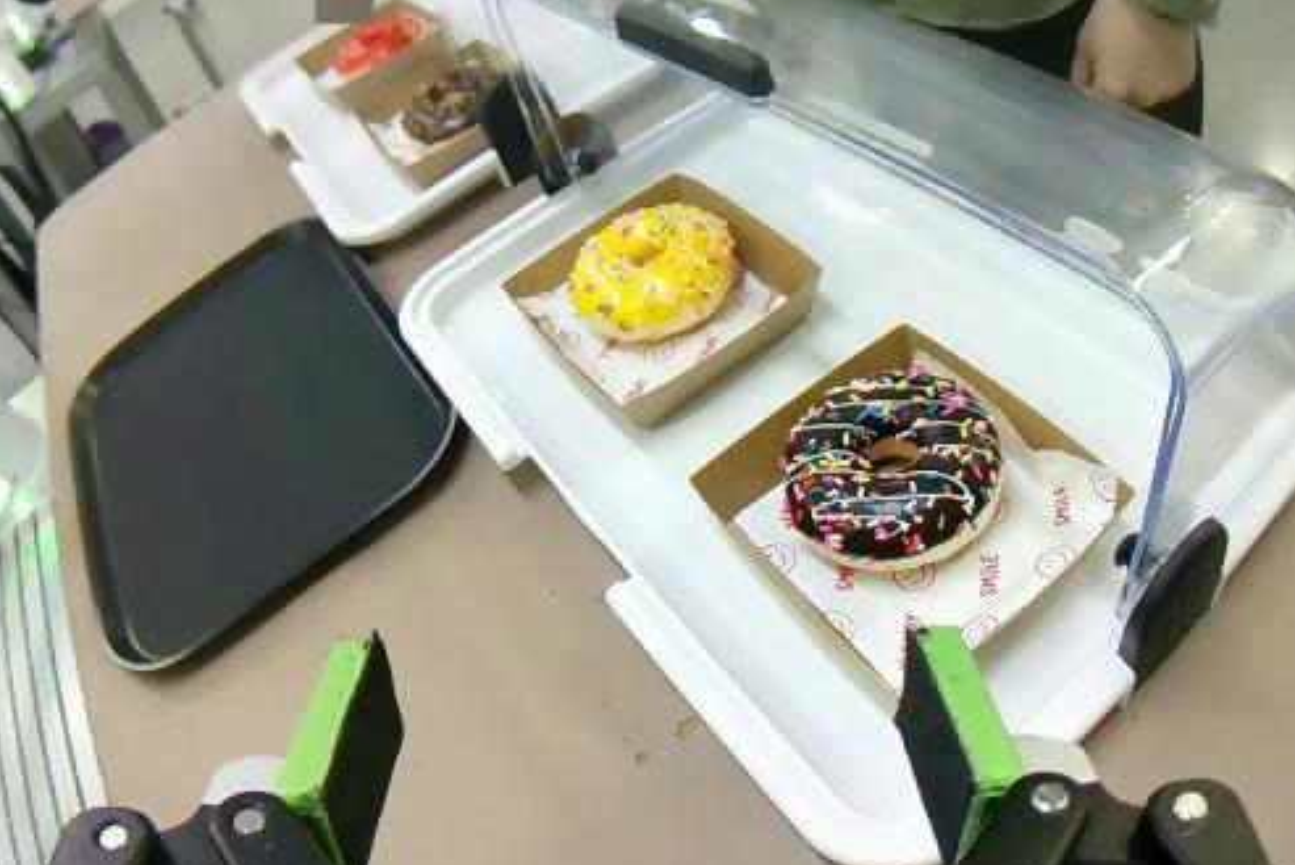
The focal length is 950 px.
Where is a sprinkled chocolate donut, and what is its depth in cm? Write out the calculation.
Location: (860, 506)
Edge pixels: (784, 465), (999, 465)
Apparent size = 999 − 784 = 215 px
True size ≈ 8.9 cm
Distance from the camera = focal length × true size / apparent size = 950 × 8.9 / 215 = 39.3 cm
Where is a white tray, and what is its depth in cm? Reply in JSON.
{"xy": [778, 695], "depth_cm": 36.4}
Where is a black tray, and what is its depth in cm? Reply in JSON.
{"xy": [266, 414], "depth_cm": 56.9}
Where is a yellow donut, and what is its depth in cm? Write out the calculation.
Location: (658, 269)
Edge pixels: (570, 288), (731, 259)
Apparent size = √((731 − 570)² + (288 − 259)²) = 164 px
True size ≈ 9.0 cm
Distance from the camera = focal length × true size / apparent size = 950 × 9.0 / 164 = 52.1 cm
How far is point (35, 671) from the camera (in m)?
0.65
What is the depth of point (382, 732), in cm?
11.9
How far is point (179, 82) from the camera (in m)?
2.91
